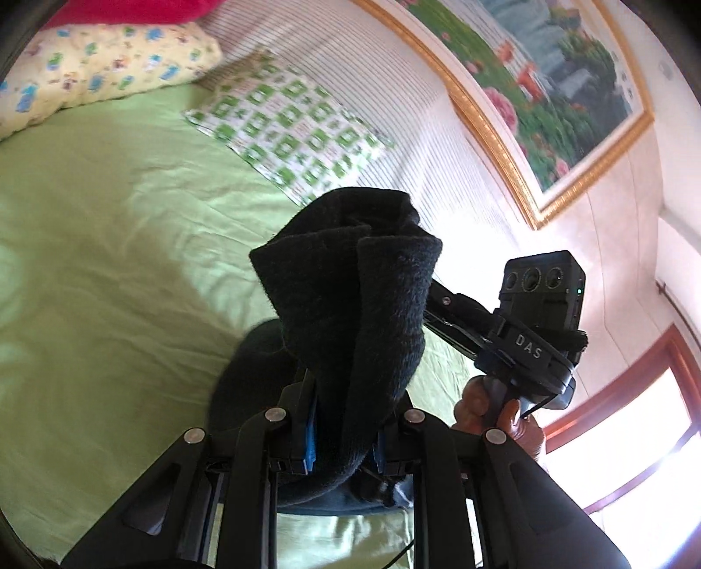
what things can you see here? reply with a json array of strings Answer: ["dark fleece fabric", "bed with green sheet", "pillows", "striped headboard", "framed picture", "handheld gripper device", "hand", "window"]
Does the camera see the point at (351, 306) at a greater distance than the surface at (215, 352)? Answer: No.
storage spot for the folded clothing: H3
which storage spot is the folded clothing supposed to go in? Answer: H3
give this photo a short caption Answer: gripper holding dark fabric over a bed
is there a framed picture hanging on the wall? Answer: yes, there is
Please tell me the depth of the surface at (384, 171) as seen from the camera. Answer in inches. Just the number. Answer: 21.6
